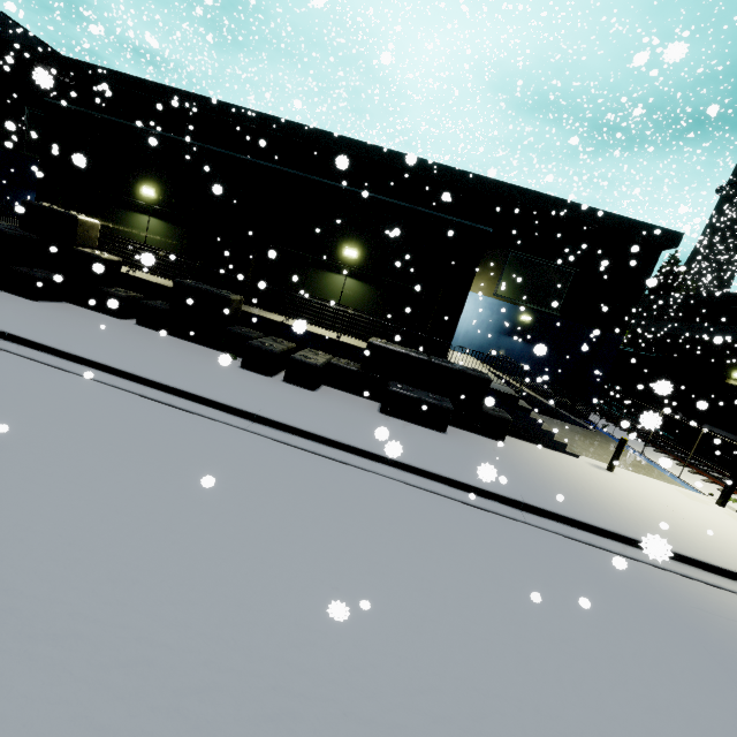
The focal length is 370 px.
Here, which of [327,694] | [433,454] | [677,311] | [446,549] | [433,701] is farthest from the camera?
[677,311]

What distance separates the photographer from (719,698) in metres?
4.55

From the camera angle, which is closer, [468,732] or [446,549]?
[468,732]

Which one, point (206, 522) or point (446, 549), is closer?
point (206, 522)

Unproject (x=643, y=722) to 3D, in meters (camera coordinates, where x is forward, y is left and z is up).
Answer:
(3.91, -2.92, -3.76)

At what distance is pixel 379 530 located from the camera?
228 inches

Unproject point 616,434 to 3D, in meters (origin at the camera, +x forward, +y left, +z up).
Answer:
(19.78, -13.32, -3.55)

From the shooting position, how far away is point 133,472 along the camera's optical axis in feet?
17.6

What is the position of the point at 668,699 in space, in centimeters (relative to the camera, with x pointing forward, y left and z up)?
(430, -350, -386)

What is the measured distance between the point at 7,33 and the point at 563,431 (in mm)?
47894

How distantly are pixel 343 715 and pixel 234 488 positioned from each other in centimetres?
335

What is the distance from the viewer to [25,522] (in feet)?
13.3

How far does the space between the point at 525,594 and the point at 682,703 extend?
6.05 ft

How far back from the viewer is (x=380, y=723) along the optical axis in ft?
10.4

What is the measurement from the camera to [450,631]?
4312mm

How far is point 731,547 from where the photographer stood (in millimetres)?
8727

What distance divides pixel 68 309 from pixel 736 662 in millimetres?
17023

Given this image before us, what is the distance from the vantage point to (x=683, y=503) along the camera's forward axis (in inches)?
430

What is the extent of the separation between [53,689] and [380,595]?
10.1ft

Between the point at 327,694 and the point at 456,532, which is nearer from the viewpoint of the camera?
the point at 327,694

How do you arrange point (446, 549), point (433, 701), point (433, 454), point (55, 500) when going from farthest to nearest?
point (433, 454)
point (446, 549)
point (55, 500)
point (433, 701)

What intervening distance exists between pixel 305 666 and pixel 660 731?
3.82 metres

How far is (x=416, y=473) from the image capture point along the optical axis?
7.87m
